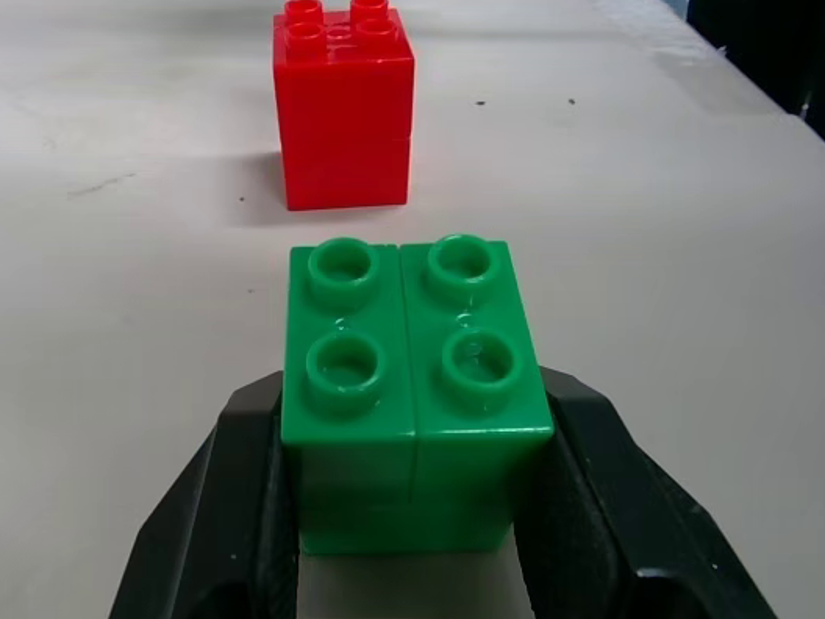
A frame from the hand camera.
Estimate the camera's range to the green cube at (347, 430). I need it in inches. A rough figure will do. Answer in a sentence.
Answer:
The green cube at (347, 430) lies at roughly 3 inches from the camera.
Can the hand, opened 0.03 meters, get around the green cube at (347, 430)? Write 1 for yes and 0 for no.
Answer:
1
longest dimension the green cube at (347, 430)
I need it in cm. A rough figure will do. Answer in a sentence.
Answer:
The longest visible dimension of the green cube at (347, 430) is 4 centimeters.
